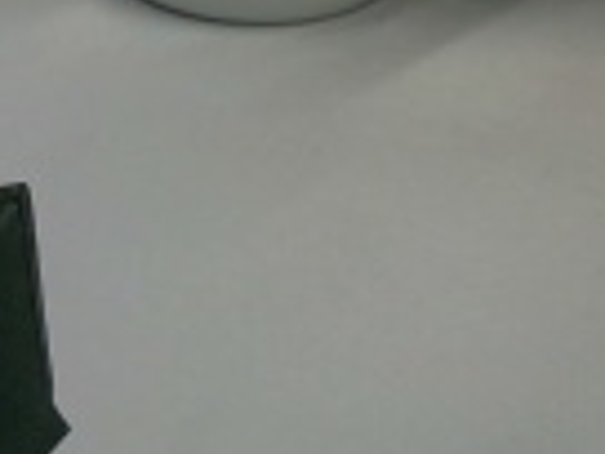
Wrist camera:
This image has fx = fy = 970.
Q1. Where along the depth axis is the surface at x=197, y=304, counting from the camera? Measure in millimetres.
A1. 236 mm

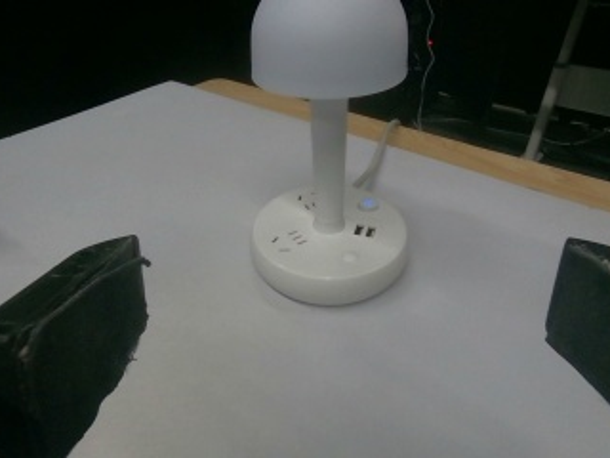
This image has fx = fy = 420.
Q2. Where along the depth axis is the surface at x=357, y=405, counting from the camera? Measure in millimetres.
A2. 229 mm

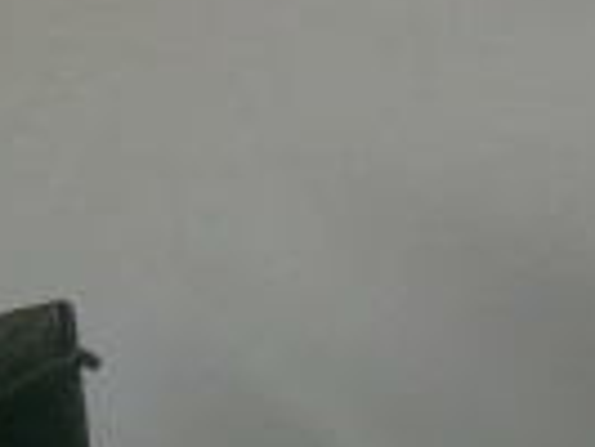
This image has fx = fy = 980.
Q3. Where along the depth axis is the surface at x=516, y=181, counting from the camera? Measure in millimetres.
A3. 149 mm

